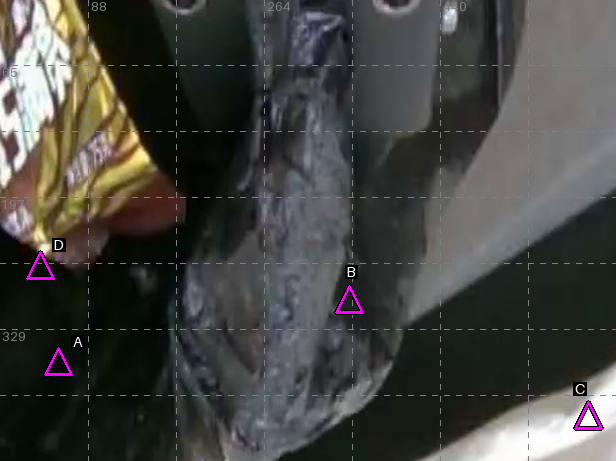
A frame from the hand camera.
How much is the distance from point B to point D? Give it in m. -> 0.096
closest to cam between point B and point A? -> point B
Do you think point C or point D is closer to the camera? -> point D
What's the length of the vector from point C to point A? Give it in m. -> 0.379
